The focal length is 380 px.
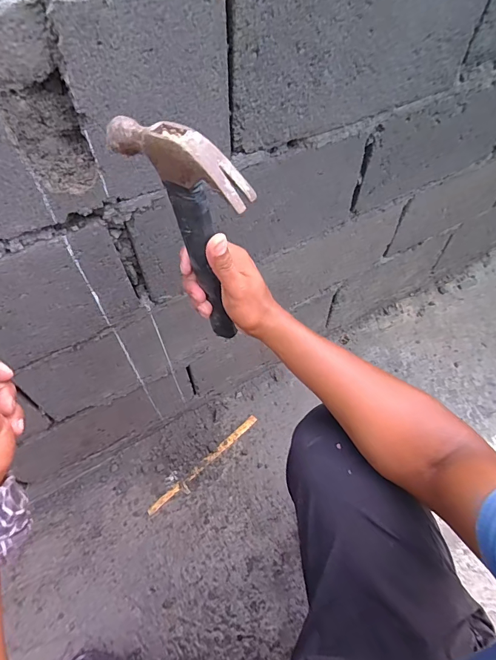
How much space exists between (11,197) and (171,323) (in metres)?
0.34

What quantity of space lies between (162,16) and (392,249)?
74.9cm

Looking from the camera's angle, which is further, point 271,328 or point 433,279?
point 433,279

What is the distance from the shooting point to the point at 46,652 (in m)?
0.73

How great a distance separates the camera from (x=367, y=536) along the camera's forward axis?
0.42 metres

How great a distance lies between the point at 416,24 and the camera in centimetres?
48.2

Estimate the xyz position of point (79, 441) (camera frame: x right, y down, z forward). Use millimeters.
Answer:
(-369, 244, 828)

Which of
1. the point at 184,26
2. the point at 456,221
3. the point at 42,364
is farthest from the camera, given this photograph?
the point at 456,221

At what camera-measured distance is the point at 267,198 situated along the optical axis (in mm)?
581

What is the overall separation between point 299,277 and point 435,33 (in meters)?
0.44

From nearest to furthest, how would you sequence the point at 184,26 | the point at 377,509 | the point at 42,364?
the point at 184,26 < the point at 377,509 < the point at 42,364

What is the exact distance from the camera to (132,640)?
74.8 cm

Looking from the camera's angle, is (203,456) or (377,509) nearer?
(377,509)

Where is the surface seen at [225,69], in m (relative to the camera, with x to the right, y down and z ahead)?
(-0.024, -0.277, 0.403)

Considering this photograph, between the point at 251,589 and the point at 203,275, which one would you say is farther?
the point at 251,589

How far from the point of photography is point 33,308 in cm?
49.6

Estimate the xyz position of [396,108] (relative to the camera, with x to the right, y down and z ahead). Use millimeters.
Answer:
(224, -335, 573)

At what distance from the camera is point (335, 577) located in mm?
433

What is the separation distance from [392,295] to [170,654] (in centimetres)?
104.7

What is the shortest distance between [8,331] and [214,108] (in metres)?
0.38

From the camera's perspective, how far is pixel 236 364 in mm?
997

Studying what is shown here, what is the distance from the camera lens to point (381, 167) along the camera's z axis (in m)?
0.67

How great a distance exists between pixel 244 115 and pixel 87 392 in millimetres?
532
